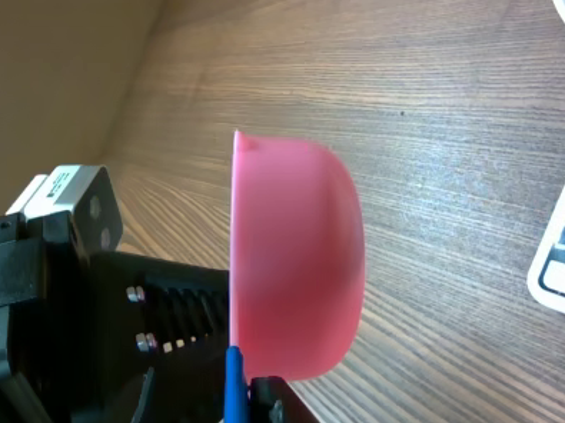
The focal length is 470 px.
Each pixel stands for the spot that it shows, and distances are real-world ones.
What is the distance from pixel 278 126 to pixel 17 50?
47.6cm

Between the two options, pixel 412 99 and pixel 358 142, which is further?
pixel 358 142

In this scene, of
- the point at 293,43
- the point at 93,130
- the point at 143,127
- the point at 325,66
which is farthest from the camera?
the point at 93,130

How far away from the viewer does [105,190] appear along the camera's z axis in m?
0.199

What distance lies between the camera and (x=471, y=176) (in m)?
0.294

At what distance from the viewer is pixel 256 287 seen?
112 millimetres

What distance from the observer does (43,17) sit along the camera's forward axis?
2.176ft

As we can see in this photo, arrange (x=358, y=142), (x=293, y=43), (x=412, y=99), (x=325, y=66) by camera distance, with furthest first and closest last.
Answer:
(x=293, y=43), (x=325, y=66), (x=358, y=142), (x=412, y=99)

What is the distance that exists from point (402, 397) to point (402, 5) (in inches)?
11.29

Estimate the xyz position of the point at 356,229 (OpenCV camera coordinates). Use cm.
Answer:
(1.9, 0.5, 12.7)

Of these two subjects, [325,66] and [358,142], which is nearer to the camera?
[358,142]

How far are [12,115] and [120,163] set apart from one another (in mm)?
186

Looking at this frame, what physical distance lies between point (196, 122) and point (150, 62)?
24.4cm

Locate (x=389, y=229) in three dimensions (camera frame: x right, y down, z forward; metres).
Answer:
(0.069, 0.012, 0.321)

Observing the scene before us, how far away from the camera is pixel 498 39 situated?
0.312 metres

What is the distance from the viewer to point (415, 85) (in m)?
0.345

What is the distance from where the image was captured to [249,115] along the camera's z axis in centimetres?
48.4

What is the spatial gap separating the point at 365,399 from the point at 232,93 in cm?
35.4

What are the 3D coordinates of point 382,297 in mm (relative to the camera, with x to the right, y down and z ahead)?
(62, 56, 308)

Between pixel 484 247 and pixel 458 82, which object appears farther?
pixel 458 82

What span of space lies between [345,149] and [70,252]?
268 mm

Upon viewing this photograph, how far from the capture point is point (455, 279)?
11.04 inches

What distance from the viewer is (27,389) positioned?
101 millimetres
